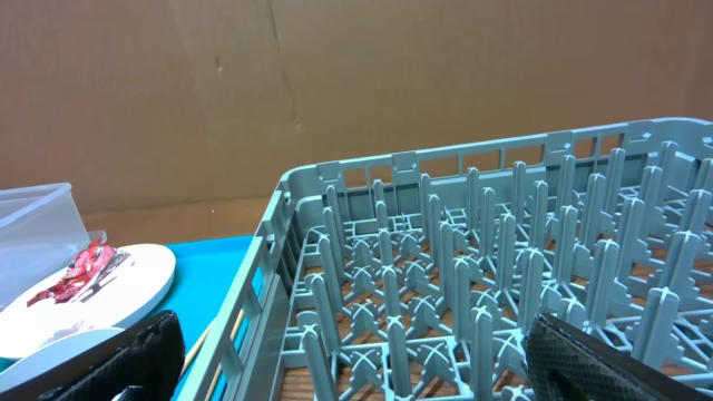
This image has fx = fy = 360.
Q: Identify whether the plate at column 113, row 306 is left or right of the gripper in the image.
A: left
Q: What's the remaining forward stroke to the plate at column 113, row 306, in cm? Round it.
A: 25 cm
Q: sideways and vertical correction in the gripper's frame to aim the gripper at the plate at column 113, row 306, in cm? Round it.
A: left 28 cm / down 22 cm
